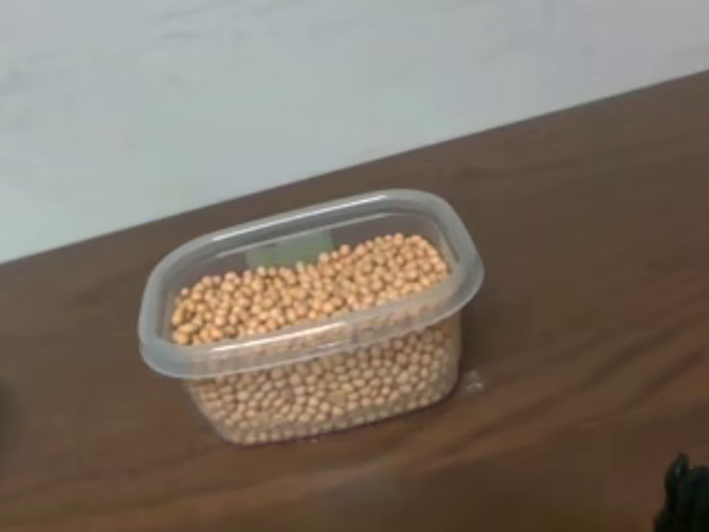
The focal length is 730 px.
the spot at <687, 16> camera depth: 617 millimetres
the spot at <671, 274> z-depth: 405 millimetres
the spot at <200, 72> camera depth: 557 millimetres
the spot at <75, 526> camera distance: 329 millimetres
